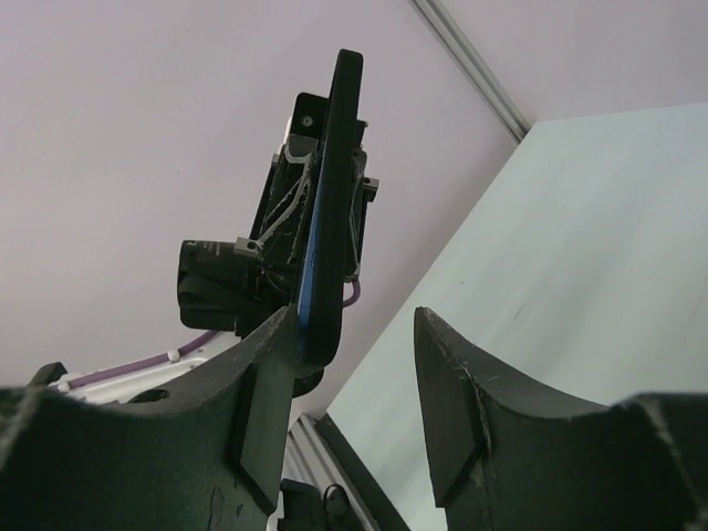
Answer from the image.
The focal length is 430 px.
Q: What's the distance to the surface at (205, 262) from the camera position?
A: around 334mm
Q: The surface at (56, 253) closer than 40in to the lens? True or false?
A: true
